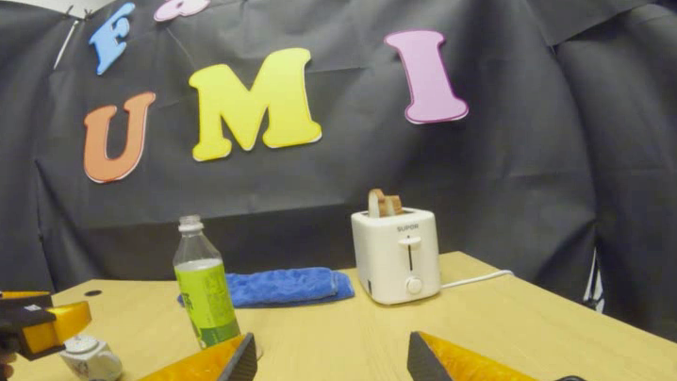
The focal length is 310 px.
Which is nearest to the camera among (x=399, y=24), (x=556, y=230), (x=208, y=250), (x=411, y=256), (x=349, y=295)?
(x=208, y=250)

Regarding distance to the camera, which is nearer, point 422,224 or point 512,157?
point 422,224

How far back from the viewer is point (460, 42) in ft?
2.22

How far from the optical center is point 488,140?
0.68 m

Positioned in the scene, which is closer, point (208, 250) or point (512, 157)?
point (208, 250)

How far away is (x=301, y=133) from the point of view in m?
0.74

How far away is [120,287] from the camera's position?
0.66 meters

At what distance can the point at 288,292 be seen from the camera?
53.4cm

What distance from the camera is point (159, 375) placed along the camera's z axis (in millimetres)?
82

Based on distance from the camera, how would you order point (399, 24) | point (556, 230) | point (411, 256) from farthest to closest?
point (399, 24)
point (556, 230)
point (411, 256)

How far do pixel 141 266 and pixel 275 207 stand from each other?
499 mm

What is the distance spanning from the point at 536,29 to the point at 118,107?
1.38 meters

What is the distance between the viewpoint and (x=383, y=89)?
0.71 meters

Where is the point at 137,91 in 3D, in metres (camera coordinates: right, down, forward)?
(-0.679, -0.392, 0.806)

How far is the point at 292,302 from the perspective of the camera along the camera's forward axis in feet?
1.74

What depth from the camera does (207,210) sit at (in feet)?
2.46

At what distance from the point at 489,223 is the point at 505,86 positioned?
0.41m

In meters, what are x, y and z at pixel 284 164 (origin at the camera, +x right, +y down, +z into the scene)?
(-0.135, -0.074, 0.742)

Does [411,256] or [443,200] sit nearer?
[411,256]

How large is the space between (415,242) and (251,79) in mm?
657

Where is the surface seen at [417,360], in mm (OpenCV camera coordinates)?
(38, 92, 120)

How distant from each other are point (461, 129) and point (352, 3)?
55.7 centimetres

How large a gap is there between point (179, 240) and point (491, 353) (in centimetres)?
79.3
